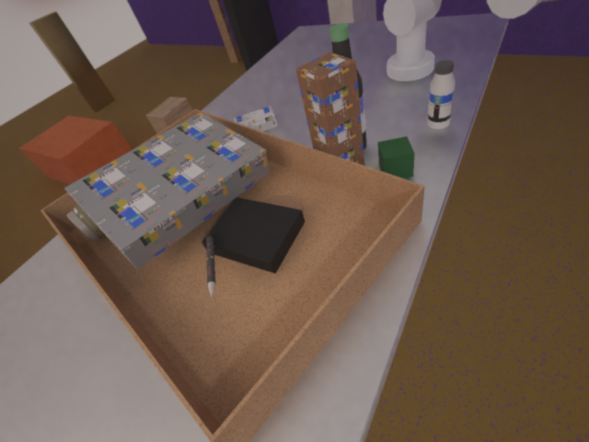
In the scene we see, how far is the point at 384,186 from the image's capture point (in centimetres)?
51.3

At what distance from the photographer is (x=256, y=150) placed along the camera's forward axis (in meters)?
0.591

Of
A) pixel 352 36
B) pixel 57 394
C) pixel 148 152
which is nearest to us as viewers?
pixel 57 394

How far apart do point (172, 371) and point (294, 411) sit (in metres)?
0.156

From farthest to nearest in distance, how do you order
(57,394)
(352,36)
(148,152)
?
(352,36) → (148,152) → (57,394)

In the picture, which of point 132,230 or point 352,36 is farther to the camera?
point 352,36

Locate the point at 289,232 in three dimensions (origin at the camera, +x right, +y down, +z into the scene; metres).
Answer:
(-0.008, 0.018, 0.513)

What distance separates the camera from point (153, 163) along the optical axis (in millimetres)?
581

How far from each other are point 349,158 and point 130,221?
379 mm

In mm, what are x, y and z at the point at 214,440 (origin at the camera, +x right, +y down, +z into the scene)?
(-75, 207, 305)

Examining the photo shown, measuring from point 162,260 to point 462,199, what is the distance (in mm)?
1350

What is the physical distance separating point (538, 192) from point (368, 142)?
115.4 centimetres

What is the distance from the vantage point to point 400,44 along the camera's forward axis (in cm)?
77.9

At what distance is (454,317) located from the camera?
1132mm

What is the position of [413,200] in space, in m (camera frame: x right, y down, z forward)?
(0.165, -0.029, 0.449)

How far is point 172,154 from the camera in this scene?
1.953 feet

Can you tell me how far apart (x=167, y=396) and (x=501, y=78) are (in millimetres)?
2464

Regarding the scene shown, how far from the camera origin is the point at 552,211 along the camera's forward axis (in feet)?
4.349

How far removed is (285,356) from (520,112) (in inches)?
80.54

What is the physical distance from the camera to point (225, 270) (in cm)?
53.2

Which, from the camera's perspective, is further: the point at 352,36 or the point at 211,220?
the point at 352,36

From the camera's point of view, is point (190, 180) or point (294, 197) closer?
point (190, 180)

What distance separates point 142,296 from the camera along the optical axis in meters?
0.535
